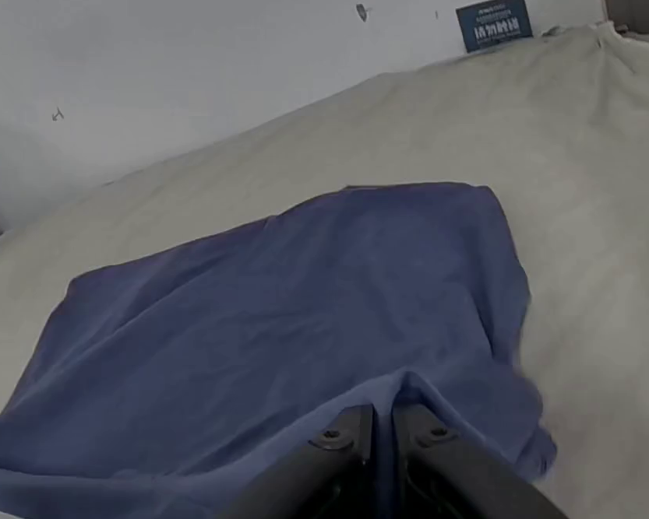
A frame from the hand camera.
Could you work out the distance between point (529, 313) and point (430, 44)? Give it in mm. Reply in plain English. Measured in 3D, the distance from point (529, 313) to point (430, 44) is 883 millimetres.
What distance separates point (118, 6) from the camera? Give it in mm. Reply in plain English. Looking through the camera, point (118, 6) is about 994 millimetres away.
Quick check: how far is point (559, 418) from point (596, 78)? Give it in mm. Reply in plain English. distance from point (559, 418) to point (596, 78) is roughly 560 millimetres
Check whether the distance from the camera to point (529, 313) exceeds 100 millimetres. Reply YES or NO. YES
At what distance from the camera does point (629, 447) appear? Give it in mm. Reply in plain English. The distance between the lens and point (629, 447) is 215 millimetres.
